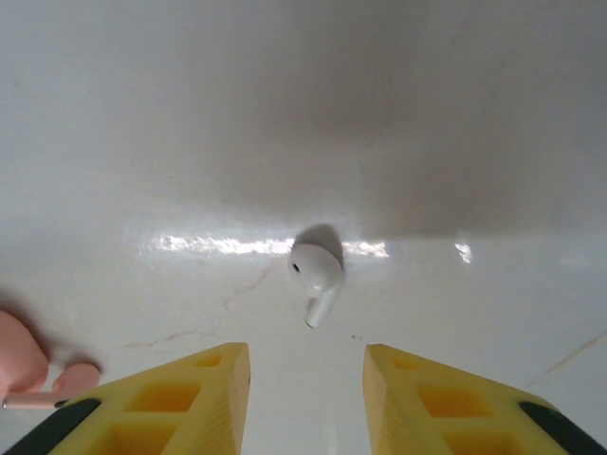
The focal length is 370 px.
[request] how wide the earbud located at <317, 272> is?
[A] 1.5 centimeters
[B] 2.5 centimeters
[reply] [A] 1.5 centimeters
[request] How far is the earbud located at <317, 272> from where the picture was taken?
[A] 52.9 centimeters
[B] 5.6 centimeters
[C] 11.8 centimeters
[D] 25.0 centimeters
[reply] [C] 11.8 centimeters
